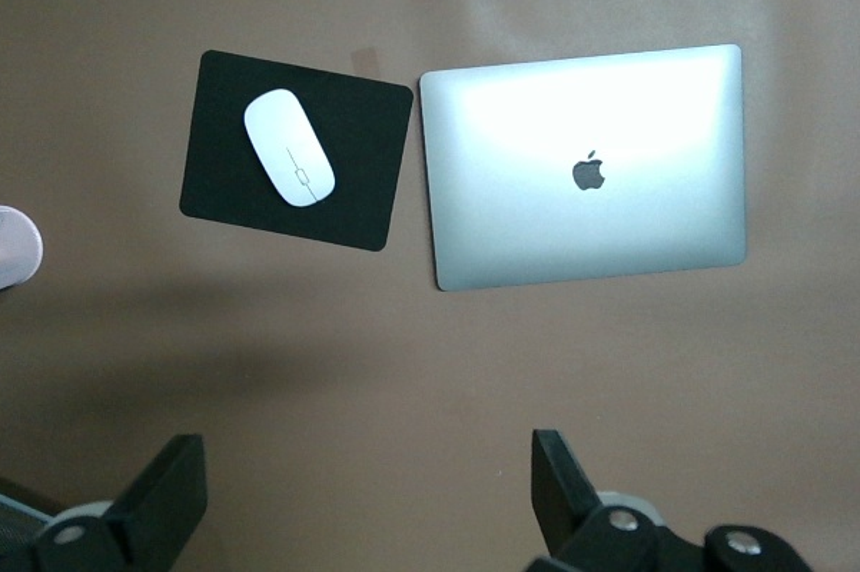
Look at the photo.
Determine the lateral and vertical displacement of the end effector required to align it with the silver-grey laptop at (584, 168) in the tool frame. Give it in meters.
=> 0.180 metres right, then 0.094 metres up
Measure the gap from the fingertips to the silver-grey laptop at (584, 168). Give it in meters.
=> Around 0.426 metres
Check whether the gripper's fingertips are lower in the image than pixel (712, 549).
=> No
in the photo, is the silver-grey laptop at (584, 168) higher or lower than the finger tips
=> Higher
